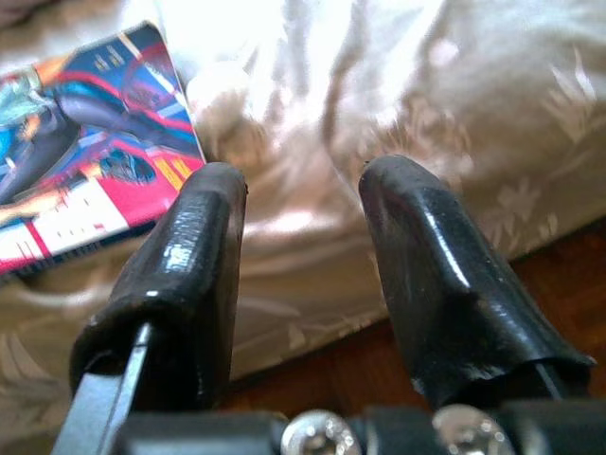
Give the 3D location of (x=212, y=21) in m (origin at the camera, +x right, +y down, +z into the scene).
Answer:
(-0.069, -0.156, 0.296)

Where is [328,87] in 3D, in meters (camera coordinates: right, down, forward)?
(0.018, -0.091, 0.258)

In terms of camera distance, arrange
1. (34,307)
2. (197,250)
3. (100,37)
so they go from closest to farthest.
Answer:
(197,250) → (34,307) → (100,37)

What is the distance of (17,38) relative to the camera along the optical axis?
300 millimetres

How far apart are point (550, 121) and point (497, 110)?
0.04 m

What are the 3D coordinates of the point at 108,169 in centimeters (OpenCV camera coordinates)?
(-11.4, -3.2, 22.6)

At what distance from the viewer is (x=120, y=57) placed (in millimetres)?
261

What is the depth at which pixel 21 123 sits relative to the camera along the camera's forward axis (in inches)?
9.68

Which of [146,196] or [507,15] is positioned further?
[507,15]

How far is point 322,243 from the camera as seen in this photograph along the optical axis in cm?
23.7

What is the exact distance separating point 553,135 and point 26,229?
337mm

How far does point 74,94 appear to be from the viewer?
0.828 ft

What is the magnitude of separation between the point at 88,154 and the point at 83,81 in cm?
6.1

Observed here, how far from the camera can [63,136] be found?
9.42 inches

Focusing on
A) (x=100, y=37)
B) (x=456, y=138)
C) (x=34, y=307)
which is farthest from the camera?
(x=100, y=37)

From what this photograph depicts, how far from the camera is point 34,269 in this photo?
208 mm

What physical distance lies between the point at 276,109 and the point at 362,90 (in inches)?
2.35

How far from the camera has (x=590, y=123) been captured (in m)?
0.26

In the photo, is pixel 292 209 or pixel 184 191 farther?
pixel 292 209

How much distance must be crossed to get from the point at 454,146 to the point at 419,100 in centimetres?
3.8

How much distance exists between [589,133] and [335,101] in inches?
7.09

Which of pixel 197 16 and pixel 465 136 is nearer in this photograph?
pixel 465 136

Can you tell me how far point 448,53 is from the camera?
0.870 ft
